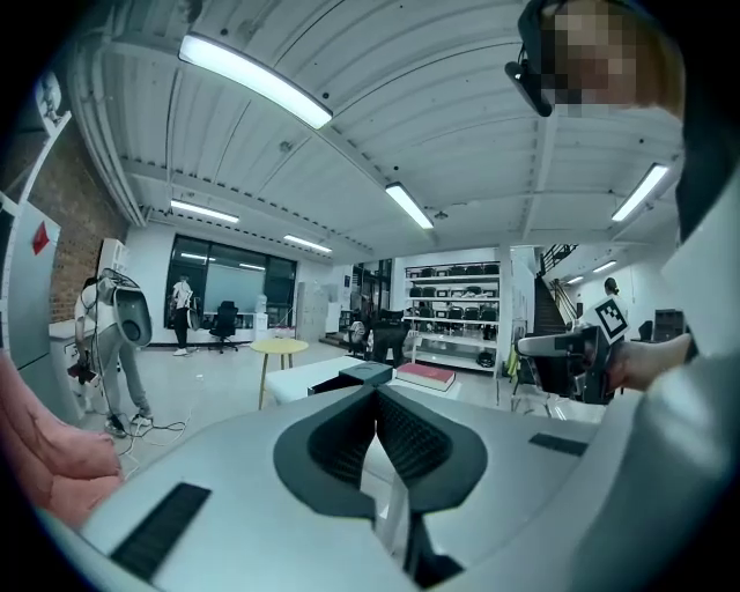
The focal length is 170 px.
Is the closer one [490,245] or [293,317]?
[490,245]

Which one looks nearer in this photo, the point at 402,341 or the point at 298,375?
the point at 298,375

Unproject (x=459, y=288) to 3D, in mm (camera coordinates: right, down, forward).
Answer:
(1799, -192, 3365)

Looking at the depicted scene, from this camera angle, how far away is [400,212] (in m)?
2.976

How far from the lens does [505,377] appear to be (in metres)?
2.599

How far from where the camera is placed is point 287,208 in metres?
2.943

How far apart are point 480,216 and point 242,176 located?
400.9 cm

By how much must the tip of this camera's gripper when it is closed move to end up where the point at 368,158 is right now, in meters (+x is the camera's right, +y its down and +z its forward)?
(-0.057, -1.747, 1.679)

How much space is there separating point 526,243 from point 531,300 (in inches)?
91.79

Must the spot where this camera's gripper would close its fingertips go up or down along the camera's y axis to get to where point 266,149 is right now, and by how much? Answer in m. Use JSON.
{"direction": "up", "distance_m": 1.837}

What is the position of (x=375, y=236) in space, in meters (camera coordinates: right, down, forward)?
(0.073, -1.535, 4.203)

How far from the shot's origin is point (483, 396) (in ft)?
6.822

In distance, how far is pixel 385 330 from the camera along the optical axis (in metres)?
2.328

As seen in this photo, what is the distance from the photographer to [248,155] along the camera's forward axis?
1550 millimetres

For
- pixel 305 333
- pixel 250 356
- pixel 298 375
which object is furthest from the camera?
pixel 305 333

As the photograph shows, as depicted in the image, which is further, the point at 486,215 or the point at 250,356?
the point at 250,356

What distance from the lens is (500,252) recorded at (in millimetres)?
3067

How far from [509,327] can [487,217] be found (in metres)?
2.117

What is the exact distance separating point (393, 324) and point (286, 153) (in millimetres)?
2572

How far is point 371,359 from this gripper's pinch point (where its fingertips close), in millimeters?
2340

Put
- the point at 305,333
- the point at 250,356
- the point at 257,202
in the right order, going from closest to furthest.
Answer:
the point at 257,202 < the point at 250,356 < the point at 305,333

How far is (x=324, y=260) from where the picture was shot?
18.377 ft

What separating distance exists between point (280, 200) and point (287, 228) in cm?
119.8

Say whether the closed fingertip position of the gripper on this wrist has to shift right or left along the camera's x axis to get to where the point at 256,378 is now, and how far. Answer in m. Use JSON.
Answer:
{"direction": "left", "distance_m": 1.816}

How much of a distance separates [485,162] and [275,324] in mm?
5790

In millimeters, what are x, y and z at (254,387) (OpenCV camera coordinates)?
(-1629, 1255, 1991)

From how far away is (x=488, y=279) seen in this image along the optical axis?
304.7 centimetres
